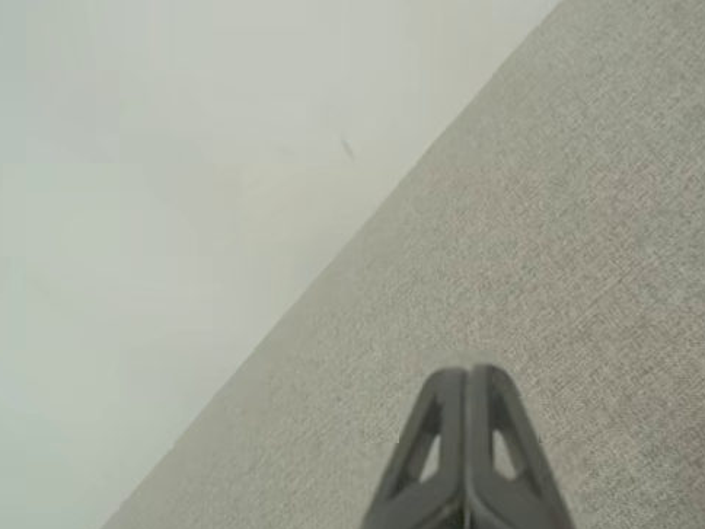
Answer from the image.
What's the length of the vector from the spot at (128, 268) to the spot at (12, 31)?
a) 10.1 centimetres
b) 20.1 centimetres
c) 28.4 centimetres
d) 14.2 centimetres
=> b
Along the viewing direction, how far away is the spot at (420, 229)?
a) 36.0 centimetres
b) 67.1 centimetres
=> a
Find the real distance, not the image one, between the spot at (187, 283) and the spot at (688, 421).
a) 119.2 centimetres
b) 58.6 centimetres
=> b
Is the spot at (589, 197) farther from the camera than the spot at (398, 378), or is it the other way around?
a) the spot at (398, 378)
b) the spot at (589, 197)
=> a
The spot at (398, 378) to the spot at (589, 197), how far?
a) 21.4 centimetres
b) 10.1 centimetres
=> b
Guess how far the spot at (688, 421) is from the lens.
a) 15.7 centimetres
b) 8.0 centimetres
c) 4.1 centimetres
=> a
